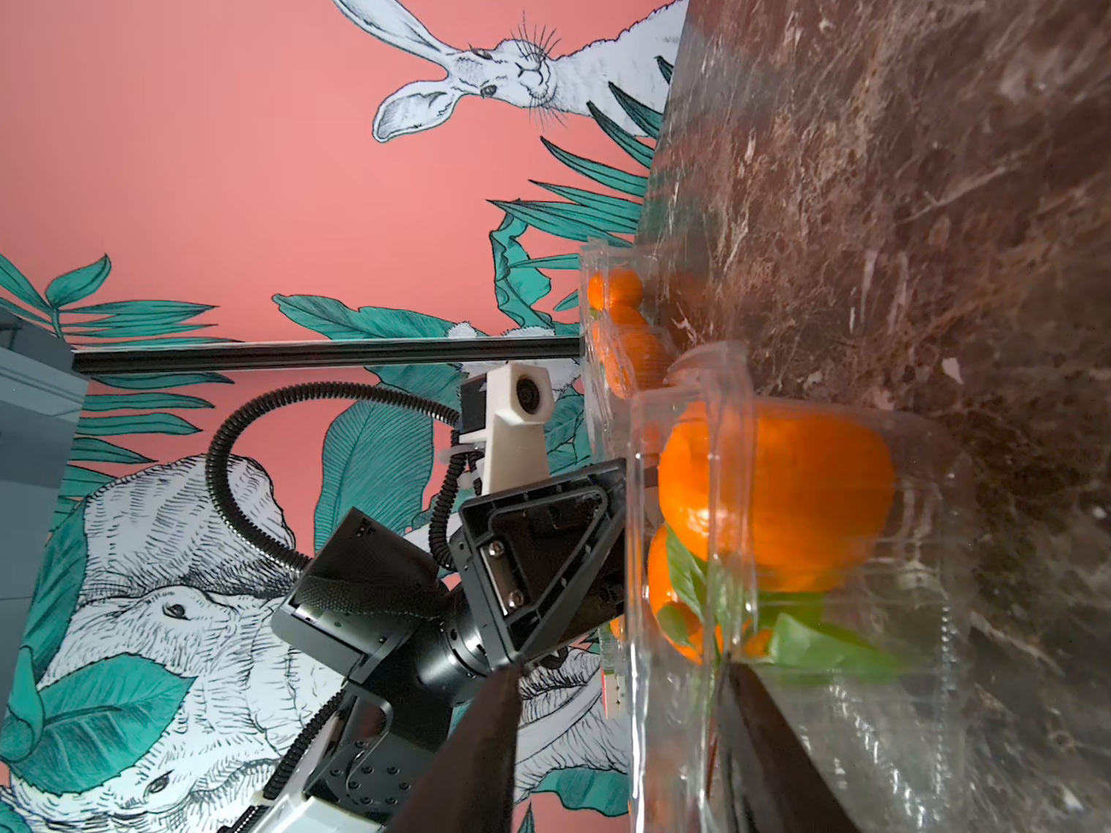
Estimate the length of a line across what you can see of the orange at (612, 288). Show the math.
Actual size ≈ 6.0 cm
Edge pixels: (587, 291), (641, 286)
Size in pixels = sqrt((641 - 587)^2 + (291 - 286)^2) = 54 px
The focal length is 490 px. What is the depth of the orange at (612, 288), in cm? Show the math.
Distance = focal length * actual size / size in pixels = 490 * 6.0 / 54 = 54.4 cm
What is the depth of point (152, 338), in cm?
86.3
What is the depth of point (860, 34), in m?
0.174
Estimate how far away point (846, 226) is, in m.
0.187
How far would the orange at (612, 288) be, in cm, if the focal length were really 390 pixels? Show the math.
Distance = focal length * actual size / size in pixels = 390 * 6.0 / 54 = 43.3 cm
